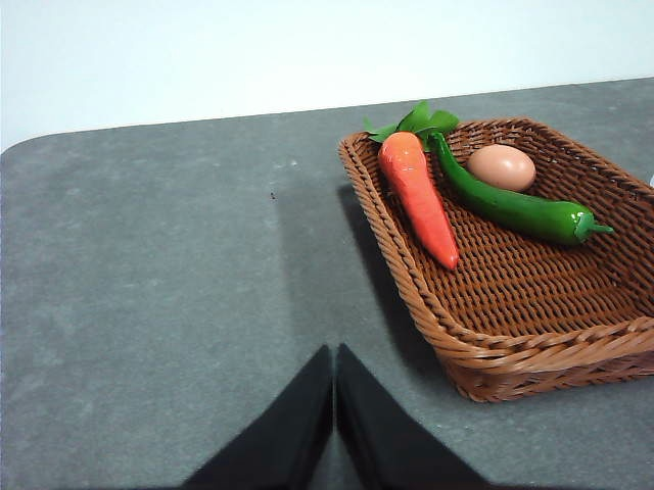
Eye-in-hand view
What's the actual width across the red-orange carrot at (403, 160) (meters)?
0.029 meters
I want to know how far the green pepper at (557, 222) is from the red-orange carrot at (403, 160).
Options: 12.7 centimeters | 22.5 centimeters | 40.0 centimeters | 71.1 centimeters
12.7 centimeters
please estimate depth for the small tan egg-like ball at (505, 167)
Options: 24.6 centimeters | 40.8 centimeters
40.8 centimeters
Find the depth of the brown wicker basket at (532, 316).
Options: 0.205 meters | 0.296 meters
0.296 meters
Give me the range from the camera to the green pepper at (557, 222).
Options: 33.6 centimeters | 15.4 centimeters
33.6 centimeters
